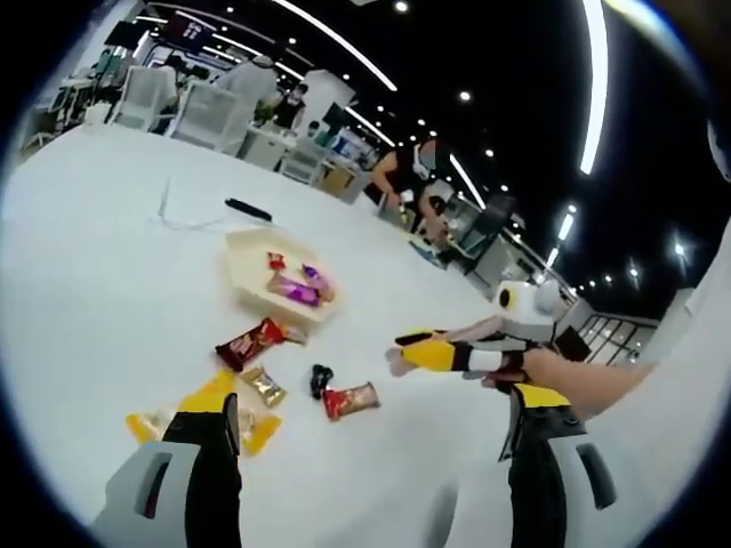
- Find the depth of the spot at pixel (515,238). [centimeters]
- 490.3 centimeters
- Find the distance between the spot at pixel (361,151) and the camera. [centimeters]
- 492.4 centimeters
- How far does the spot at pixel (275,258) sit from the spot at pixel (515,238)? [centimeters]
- 584.3 centimeters
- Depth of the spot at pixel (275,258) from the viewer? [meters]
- 0.386 meters
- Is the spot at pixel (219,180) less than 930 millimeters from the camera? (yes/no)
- Yes
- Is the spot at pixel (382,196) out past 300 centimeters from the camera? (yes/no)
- No
